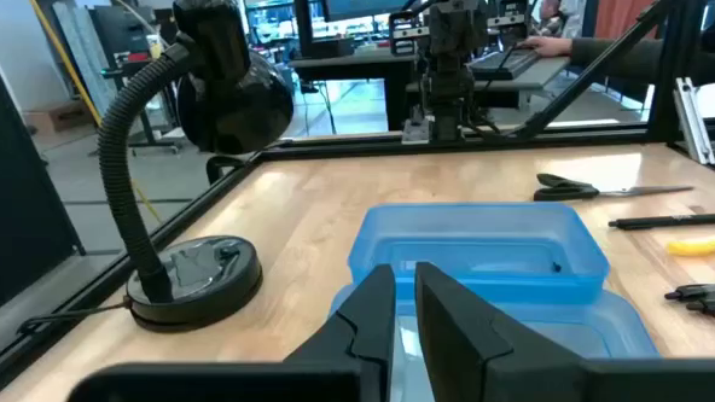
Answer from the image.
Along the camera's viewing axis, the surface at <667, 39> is 61cm out.
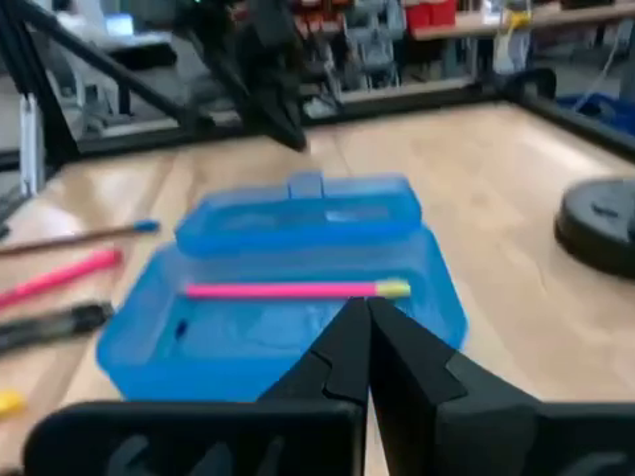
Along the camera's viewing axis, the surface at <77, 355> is 30cm out.
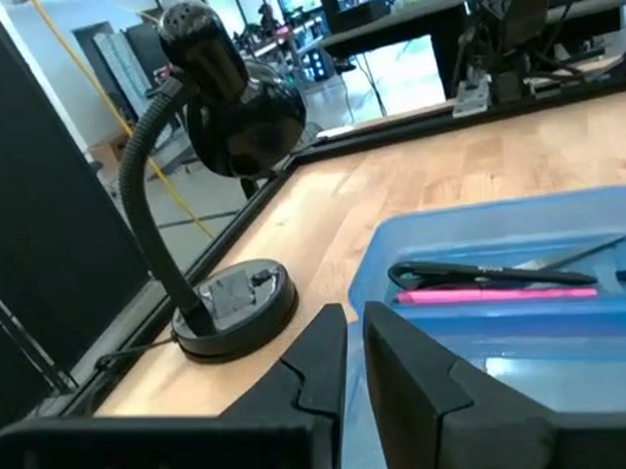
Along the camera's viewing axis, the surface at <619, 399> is 25cm out.
